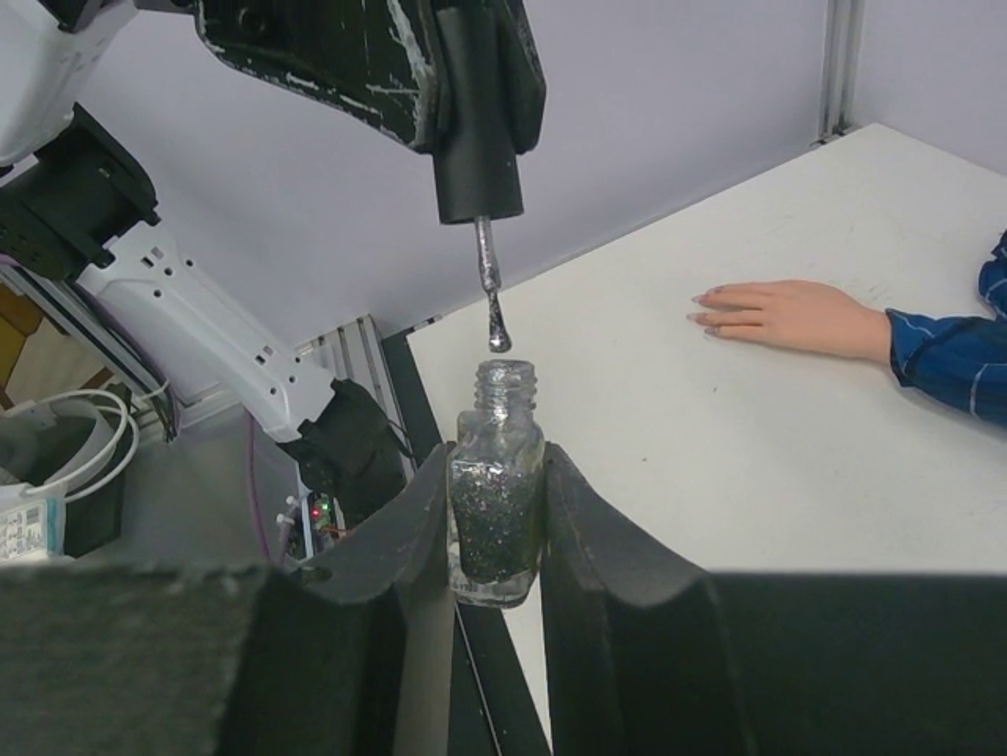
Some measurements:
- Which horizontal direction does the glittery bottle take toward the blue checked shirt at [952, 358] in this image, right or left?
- Right
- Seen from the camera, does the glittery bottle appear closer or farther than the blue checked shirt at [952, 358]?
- Closer
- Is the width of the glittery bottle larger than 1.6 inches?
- No
